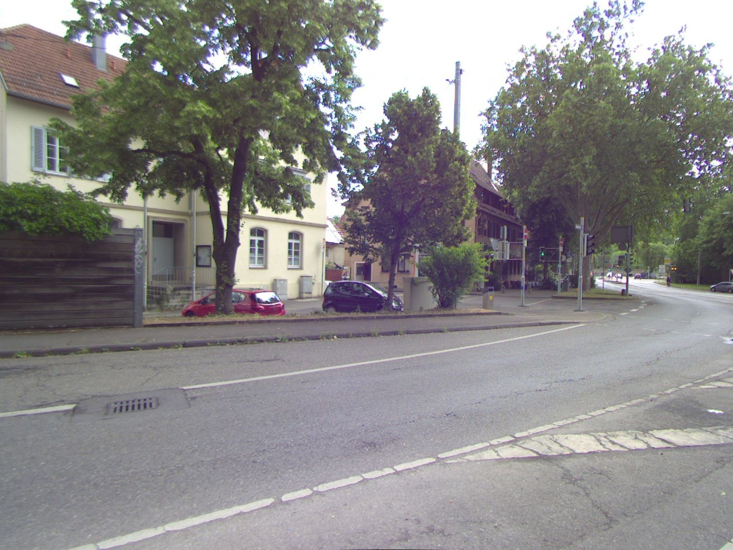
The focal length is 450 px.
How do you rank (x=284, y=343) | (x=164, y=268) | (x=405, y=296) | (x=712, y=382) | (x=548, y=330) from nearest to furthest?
1. (x=712, y=382)
2. (x=284, y=343)
3. (x=548, y=330)
4. (x=405, y=296)
5. (x=164, y=268)

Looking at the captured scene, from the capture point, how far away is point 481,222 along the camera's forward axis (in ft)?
125

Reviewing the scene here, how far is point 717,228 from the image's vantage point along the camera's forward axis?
62.7m

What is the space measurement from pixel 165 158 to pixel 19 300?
210 inches

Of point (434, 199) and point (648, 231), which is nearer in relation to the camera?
point (434, 199)

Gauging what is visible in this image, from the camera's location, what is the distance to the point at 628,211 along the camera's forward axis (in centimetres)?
3939

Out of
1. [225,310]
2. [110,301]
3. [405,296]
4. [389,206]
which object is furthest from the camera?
[405,296]

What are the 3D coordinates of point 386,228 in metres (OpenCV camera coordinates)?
(0.67, -1.47, 14.81)

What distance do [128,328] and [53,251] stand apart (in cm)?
209

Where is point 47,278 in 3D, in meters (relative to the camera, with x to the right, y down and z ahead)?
(-6.35, 0.07, 9.44)

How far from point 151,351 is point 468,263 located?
10.6 meters

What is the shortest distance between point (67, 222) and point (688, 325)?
16.6 meters

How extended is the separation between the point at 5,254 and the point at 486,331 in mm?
10271

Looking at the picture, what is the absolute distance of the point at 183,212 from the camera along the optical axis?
975 inches

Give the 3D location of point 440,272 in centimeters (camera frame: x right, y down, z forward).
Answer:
(266, -8, 1611)

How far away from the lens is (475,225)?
119ft

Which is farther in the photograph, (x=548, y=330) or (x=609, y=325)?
(x=609, y=325)

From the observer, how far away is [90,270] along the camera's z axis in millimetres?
9790

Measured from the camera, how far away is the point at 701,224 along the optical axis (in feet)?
227

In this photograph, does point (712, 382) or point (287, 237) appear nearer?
point (712, 382)

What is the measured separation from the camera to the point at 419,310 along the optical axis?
13781 millimetres

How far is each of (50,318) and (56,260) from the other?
44.1 inches

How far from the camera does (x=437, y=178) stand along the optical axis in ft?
45.7
